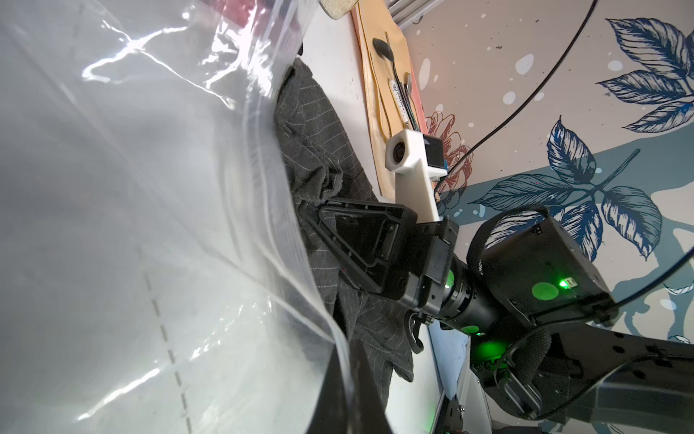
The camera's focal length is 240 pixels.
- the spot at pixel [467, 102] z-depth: 568 millimeters
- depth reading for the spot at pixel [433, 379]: 405 millimeters
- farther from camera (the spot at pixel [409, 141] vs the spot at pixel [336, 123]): The spot at pixel [336, 123]
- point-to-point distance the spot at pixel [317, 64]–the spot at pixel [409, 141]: 176 millimeters
